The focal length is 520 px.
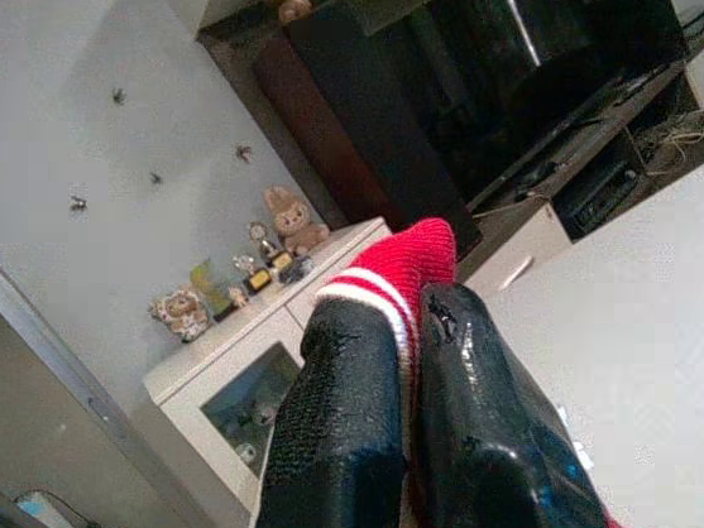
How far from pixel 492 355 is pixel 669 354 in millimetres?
666

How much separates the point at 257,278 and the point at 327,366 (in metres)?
1.542

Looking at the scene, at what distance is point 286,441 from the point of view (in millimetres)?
62

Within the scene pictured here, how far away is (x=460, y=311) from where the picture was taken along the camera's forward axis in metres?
0.077

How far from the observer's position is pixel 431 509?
0.210 feet

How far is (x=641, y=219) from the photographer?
0.952m

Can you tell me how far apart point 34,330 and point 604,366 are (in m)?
1.473

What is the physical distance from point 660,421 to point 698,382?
66 mm

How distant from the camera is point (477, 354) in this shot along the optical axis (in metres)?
0.069

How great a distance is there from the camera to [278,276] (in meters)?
1.406

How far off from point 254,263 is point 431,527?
5.291ft

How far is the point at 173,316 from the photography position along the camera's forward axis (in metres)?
1.533

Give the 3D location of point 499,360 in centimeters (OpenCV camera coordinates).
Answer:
(2.0, 1.3, 6.9)

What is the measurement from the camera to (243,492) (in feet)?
4.045

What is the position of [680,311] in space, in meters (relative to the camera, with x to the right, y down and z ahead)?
(0.438, 0.063, 0.671)

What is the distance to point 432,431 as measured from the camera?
6.4cm

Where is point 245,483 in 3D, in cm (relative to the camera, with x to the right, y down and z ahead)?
(-25.8, 53.4, 123.8)
